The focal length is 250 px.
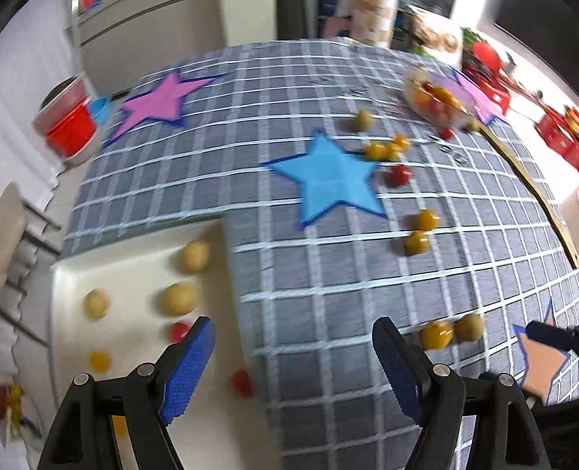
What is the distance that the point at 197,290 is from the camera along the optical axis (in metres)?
0.188

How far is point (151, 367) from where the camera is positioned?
0.070 meters

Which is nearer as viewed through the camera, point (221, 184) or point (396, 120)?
point (221, 184)

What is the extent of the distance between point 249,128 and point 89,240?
0.765 feet

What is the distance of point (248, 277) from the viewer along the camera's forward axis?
0.196m

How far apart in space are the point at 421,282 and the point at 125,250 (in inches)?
10.58

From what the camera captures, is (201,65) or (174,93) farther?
(201,65)

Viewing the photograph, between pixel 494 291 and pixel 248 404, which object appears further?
pixel 494 291

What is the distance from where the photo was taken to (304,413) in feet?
0.481

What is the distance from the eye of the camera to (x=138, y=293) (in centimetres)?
18.7

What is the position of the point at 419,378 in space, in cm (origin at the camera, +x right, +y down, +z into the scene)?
(4.2, 4.6, 6.2)

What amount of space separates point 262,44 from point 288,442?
60.3 centimetres

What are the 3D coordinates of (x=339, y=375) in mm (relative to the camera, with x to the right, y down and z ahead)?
(38, 104, 159)

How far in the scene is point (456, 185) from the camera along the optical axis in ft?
0.780

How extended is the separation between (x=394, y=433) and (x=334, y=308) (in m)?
0.120

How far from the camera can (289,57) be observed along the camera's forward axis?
1.238 ft

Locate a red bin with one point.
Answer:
(70, 122)

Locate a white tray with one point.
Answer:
(132, 269)

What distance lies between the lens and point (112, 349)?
0.162 meters
